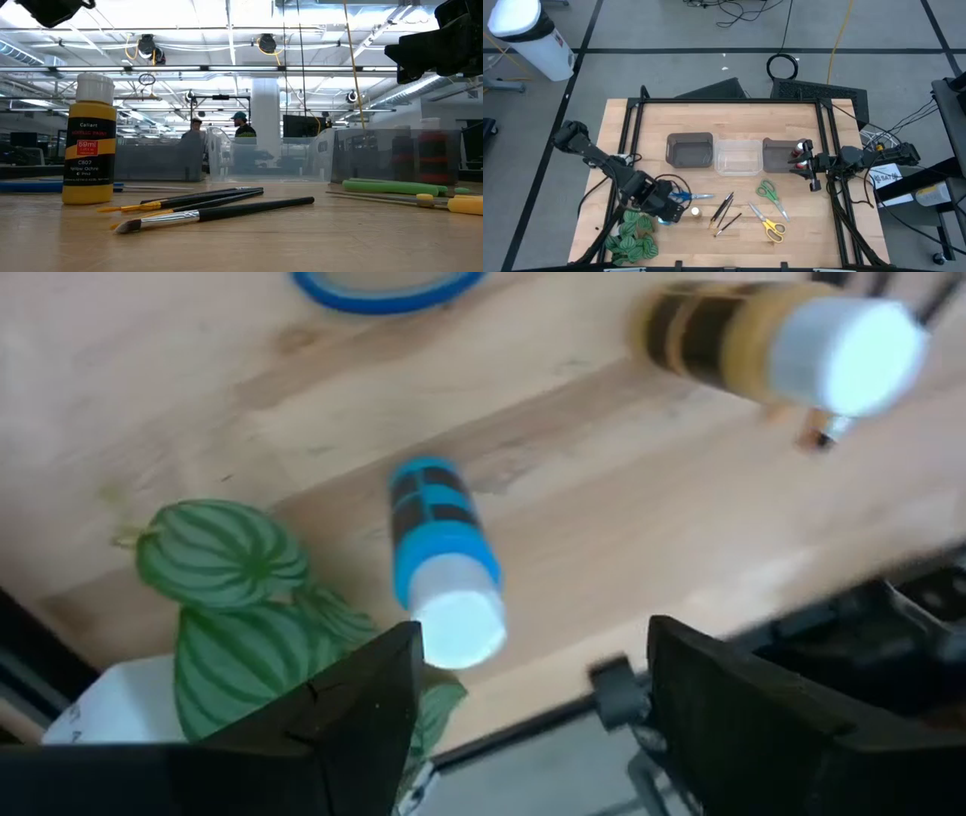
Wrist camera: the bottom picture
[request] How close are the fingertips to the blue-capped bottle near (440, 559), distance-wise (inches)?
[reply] 1.8
